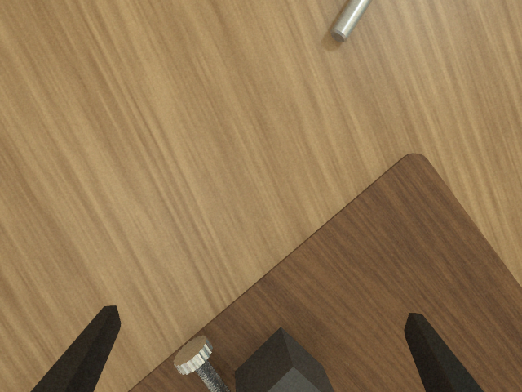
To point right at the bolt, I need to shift 3.8 centimetres left and 8.2 centimetres down.
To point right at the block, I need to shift 1.1 centimetres right and 7.7 centimetres down.
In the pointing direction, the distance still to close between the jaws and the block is 3.4 centimetres.
